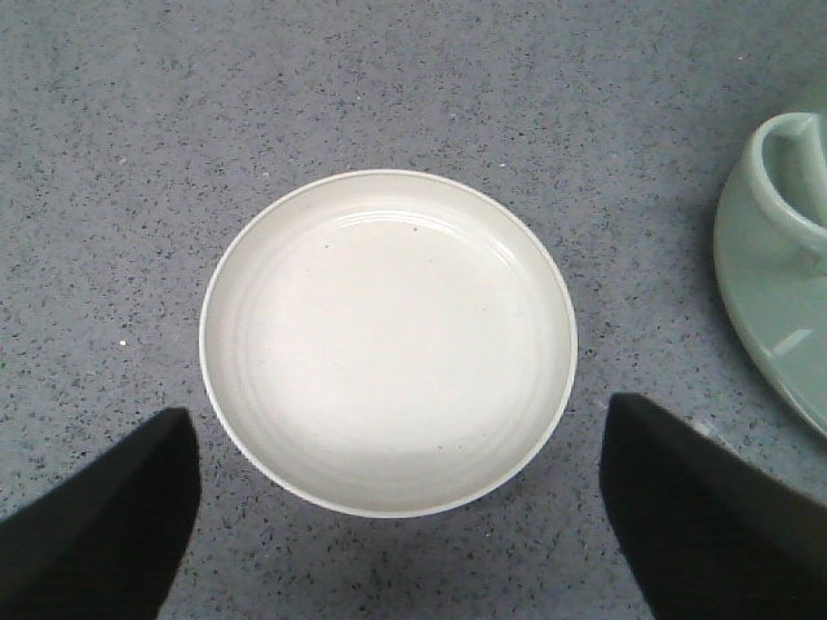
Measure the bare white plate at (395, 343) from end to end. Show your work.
True size ≈ 19.0 cm
Edges: (200, 343), (575, 343)
Size in pixels = 575 − 200 = 375 px
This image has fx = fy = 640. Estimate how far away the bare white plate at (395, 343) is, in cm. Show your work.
Distance = focal length × true size ÷ size in pixels = 640 × 19.0 ÷ 375 = 32.4 cm
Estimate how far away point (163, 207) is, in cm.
39.4
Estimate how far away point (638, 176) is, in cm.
42.2
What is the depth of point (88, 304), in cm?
36.1
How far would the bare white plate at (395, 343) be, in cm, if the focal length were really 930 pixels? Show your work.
Distance = focal length × true size ÷ size in pixels = 930 × 19.0 ÷ 375 = 47.1 cm
